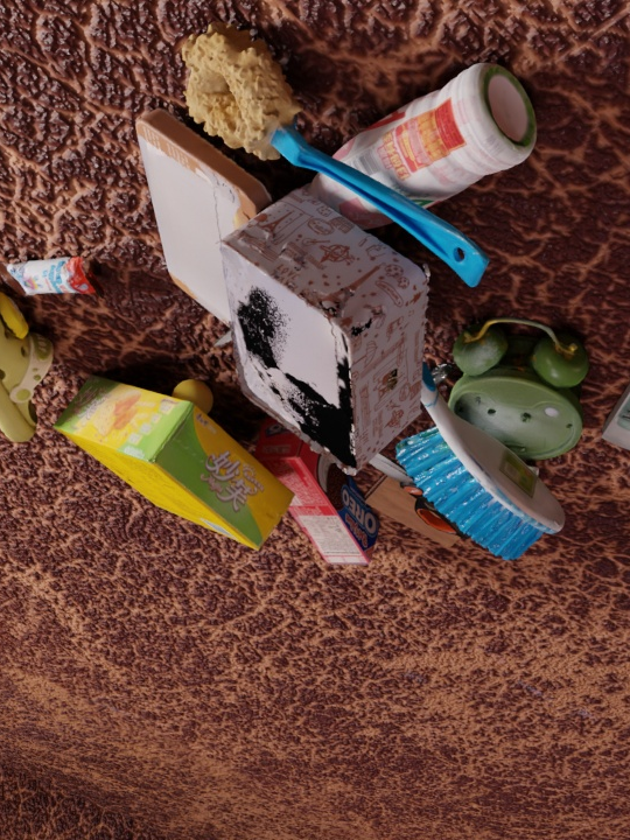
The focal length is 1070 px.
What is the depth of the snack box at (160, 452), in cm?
105.5
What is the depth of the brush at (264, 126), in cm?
70.5
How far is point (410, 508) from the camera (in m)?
1.128
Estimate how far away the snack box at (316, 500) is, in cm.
113.4
